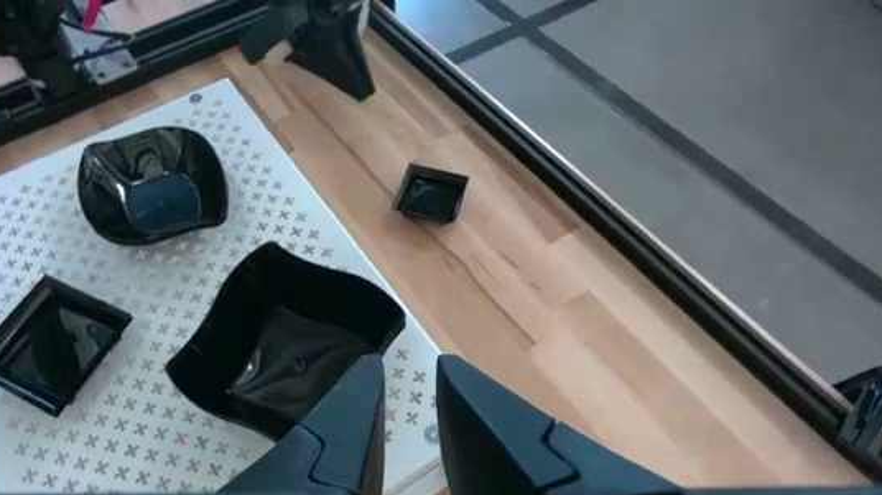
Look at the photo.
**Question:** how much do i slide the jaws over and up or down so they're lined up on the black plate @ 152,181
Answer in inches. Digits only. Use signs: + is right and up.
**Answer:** -5.6, 0.2

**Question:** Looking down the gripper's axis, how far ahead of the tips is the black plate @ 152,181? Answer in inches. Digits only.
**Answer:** 9.0

